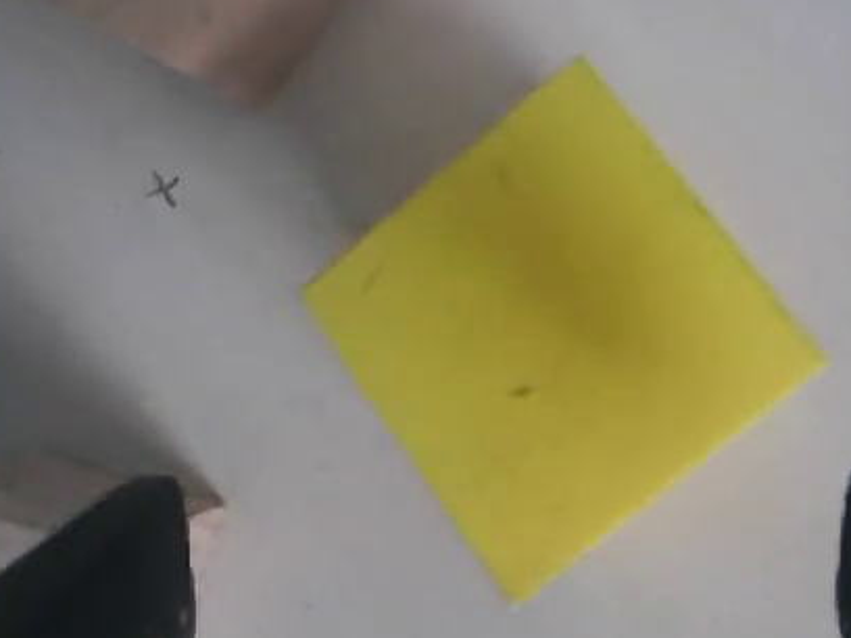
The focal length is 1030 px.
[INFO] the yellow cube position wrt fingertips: right: 0 inches, up: 0 inches, forward: 2 inches
